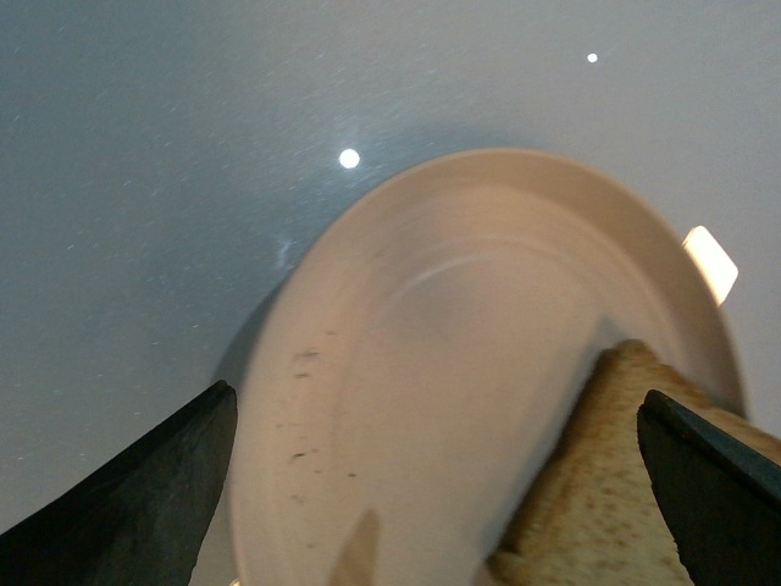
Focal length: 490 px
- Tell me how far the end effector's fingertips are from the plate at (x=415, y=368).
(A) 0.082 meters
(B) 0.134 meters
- (A)
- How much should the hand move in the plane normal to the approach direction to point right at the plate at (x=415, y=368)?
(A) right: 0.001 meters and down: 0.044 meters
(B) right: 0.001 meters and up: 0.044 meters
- (A)
